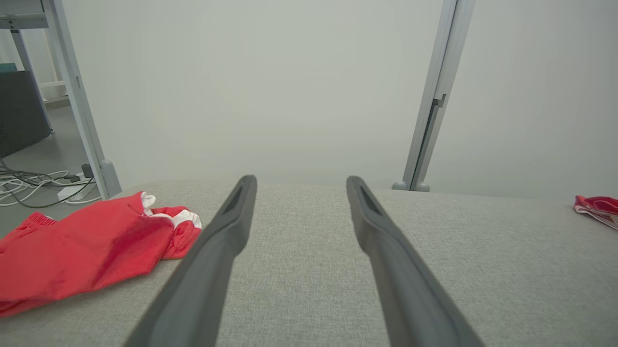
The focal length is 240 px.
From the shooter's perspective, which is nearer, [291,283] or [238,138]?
[291,283]

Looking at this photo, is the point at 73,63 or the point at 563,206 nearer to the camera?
the point at 563,206

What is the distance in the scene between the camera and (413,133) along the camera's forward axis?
0.66 metres

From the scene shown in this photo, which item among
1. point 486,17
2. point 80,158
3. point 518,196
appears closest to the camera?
point 486,17

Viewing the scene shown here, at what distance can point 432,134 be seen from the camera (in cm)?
65.8

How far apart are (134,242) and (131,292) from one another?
0.155 ft

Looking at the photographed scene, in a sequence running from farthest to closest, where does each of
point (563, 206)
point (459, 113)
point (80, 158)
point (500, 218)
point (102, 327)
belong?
point (80, 158) > point (459, 113) > point (563, 206) > point (500, 218) > point (102, 327)

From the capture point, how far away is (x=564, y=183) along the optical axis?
67.5 centimetres

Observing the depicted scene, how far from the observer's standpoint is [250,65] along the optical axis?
617 mm

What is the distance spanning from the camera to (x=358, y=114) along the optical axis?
2.125ft

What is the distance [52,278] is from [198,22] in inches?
24.11

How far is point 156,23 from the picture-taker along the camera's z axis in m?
0.59

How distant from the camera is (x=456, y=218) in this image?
1.131 ft

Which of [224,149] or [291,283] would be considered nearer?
[291,283]

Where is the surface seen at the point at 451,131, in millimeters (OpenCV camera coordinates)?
(396, -106, 646)

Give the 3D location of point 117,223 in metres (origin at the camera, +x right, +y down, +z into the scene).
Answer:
(-0.187, 0.053, 0.225)

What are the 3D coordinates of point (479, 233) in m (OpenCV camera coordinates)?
(0.230, 0.086, 0.313)

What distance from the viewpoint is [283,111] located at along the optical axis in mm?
663

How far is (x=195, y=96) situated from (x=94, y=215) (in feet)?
1.67

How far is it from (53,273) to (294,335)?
22.1cm

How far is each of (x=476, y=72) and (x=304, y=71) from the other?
433 mm

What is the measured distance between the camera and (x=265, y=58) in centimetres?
60.7

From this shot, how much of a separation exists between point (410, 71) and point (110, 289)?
68.7 cm
